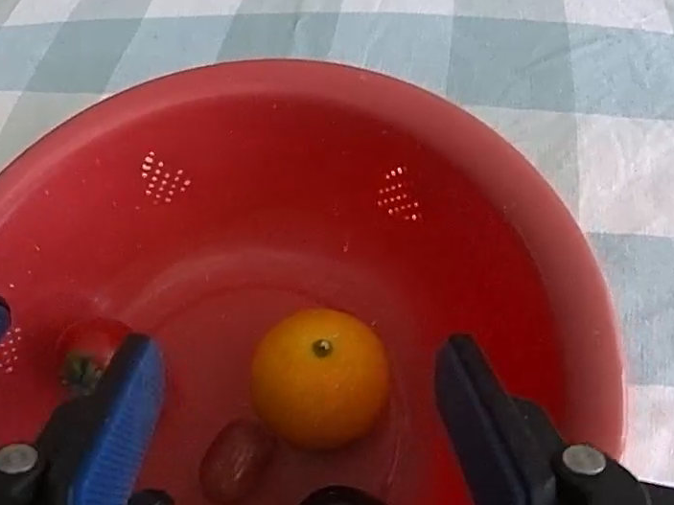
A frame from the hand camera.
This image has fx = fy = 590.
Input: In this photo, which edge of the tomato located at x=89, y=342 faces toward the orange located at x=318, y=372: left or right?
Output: right
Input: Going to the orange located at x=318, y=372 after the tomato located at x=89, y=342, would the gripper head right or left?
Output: right
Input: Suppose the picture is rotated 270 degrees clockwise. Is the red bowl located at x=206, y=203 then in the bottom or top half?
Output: bottom
